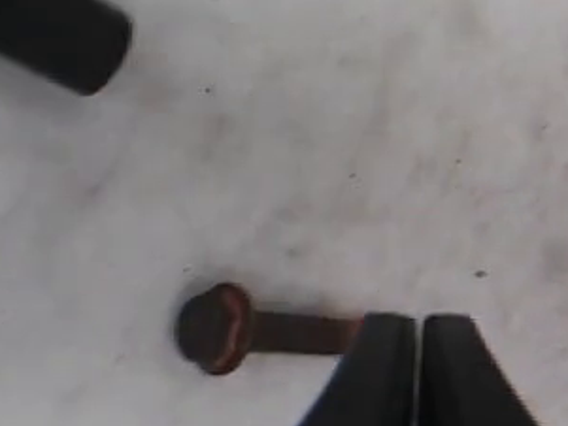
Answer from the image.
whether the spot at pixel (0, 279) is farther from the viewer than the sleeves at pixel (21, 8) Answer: yes
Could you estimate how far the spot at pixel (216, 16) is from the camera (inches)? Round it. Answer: around 8 in
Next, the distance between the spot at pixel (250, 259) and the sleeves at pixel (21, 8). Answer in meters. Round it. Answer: around 0.09 m
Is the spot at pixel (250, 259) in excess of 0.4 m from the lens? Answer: no
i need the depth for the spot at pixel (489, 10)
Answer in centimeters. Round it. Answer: around 25 cm
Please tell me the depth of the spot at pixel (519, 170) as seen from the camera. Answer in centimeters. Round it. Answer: around 27 cm
